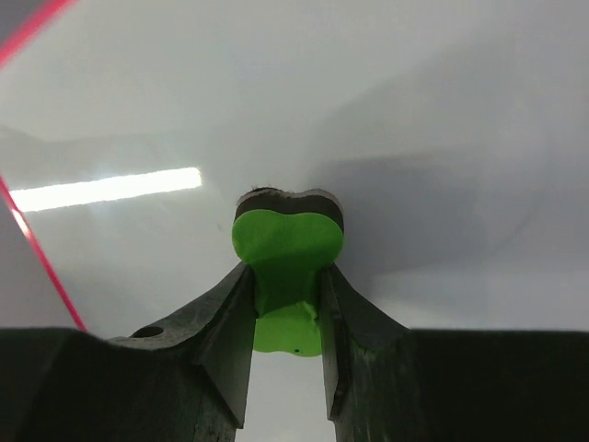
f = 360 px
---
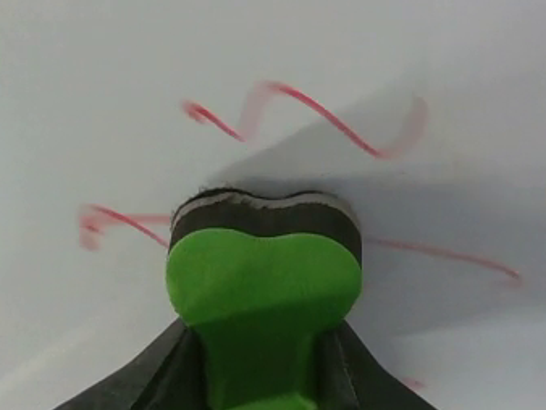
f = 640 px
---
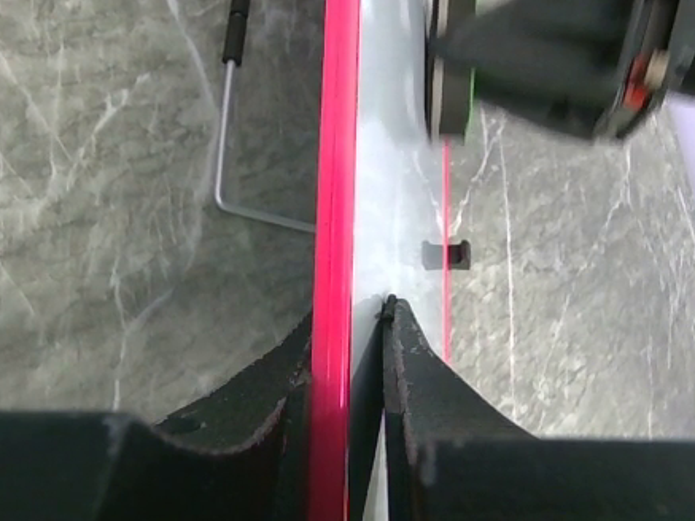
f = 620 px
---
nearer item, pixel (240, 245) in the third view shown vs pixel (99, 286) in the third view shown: Pixel (99, 286) in the third view shown.
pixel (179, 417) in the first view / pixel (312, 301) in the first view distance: 74 millimeters.
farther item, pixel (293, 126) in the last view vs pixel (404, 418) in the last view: Pixel (293, 126) in the last view.
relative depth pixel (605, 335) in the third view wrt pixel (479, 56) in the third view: 299 millimeters.
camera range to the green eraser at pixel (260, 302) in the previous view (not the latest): 118 millimeters.
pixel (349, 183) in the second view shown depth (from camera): 124 millimeters.
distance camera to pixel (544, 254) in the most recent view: 512 millimeters.
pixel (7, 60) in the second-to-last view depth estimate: 121 millimeters.
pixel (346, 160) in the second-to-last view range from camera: 121 millimeters.
